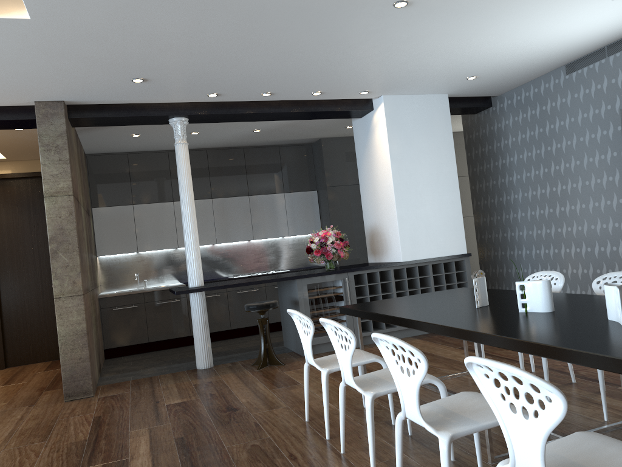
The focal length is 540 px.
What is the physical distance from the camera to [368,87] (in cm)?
624

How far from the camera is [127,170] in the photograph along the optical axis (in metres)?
8.18

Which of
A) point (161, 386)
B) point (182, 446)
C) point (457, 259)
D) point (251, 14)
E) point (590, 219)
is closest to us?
point (182, 446)

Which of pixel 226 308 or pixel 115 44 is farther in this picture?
pixel 226 308

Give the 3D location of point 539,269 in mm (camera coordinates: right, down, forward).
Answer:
(2934, 457, 6930)

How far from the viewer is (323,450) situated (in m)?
3.28

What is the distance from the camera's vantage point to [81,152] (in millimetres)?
7144

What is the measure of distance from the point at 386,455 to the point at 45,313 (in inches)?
259

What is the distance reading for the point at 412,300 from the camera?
13.9 ft

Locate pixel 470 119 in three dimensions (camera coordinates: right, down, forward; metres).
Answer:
(2.36, -1.68, 7.97)

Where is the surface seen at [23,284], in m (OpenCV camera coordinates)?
(-4.23, 0.76, 7.94)

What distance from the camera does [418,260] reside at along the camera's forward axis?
6635 mm

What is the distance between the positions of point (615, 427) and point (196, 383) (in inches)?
148

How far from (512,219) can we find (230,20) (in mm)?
4871

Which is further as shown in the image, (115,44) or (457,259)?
(457,259)

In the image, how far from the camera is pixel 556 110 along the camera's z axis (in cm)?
640

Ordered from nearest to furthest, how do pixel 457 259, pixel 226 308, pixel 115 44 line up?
pixel 115 44 → pixel 457 259 → pixel 226 308

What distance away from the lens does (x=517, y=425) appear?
1.68 meters

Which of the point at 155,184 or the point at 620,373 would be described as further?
the point at 155,184

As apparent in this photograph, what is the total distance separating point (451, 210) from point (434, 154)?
29.3 inches

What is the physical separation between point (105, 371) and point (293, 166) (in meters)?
4.30

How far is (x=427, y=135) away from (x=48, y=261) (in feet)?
19.0

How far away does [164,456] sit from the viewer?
11.4 feet
